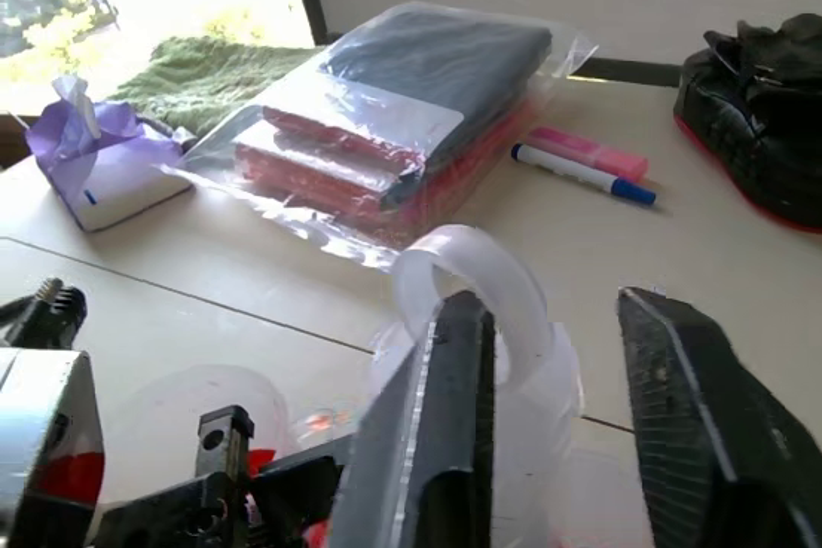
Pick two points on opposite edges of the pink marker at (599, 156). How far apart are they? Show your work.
Actual size ≈ 9.8 cm
Edges: (529, 133), (646, 172)
Size in the image = √((646 - 529)² + (172 - 133)²) = 123 px
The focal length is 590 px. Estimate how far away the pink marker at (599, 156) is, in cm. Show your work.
Depth = focal length × actual size / size in the image = 590 × 9.8 / 123 = 47.0 cm
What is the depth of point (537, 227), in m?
0.410
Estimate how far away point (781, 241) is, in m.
0.375
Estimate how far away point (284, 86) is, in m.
0.462
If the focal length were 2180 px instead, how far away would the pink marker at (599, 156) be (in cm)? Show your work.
Depth = focal length × actual size / size in the image = 2180 × 9.8 / 123 = 173.7 cm
